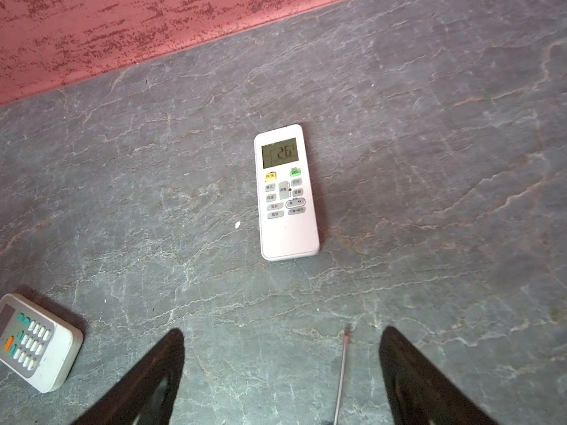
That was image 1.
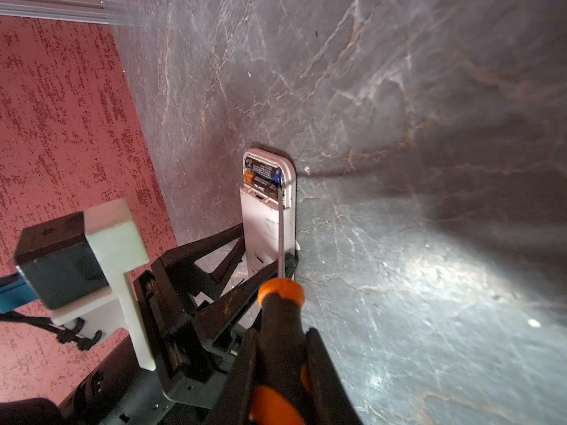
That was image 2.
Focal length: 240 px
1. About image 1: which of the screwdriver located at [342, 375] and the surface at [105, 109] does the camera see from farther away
surface at [105, 109]
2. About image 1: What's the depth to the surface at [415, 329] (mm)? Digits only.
189
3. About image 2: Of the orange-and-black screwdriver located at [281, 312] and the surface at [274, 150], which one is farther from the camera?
surface at [274, 150]
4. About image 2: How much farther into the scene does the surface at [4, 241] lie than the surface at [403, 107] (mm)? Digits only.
376
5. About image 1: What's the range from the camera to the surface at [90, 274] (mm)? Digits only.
282
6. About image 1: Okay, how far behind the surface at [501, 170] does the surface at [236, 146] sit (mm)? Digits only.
78
